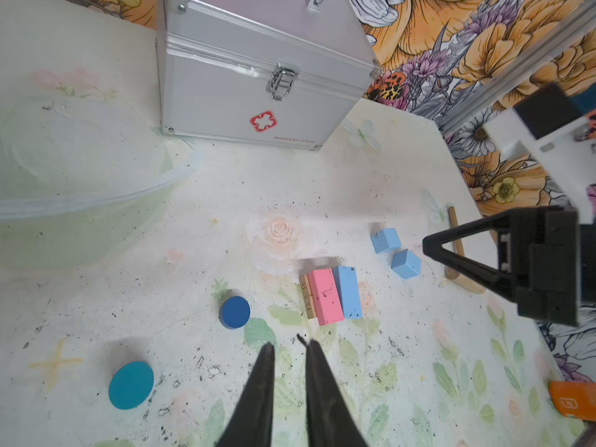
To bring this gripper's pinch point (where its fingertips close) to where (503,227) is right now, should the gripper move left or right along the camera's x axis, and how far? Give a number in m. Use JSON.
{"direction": "right", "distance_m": 0.152}

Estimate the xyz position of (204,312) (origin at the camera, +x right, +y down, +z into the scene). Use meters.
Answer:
(-0.099, 0.087, 0.265)

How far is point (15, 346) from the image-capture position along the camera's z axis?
193 millimetres

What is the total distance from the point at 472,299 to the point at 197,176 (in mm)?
526

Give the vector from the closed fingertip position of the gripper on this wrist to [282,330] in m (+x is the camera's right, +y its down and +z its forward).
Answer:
(-0.016, 0.069, 0.201)

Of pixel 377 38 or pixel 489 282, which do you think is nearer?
pixel 489 282

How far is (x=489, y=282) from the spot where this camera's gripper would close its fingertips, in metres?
0.191

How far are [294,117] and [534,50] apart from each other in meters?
0.654

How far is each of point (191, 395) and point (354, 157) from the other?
42.9 cm

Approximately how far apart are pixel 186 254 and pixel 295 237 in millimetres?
144

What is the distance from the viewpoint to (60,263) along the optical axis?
22.4cm

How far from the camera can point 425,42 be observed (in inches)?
20.68

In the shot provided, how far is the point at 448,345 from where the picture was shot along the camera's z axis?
0.412 meters

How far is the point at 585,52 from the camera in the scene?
0.541m

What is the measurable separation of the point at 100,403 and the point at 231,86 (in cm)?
30.5

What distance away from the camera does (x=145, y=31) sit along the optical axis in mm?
373

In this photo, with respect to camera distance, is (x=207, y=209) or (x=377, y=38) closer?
(x=207, y=209)

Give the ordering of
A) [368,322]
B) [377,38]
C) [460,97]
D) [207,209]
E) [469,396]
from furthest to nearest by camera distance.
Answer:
[460,97], [377,38], [469,396], [368,322], [207,209]

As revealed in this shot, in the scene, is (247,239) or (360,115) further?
(360,115)

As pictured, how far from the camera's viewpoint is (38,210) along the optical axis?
0.756ft

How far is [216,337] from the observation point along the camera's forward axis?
10.27 inches

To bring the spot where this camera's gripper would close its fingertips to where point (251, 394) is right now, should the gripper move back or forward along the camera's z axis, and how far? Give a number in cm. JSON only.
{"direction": "back", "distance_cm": 2.5}

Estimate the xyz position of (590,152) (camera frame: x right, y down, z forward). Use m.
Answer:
(0.200, -0.045, 0.176)

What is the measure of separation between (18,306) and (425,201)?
621 mm

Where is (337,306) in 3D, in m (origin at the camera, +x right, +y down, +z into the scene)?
(0.047, 0.093, 0.308)

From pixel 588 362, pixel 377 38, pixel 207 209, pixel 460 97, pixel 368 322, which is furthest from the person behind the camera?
pixel 460 97

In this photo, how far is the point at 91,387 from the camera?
20.5cm
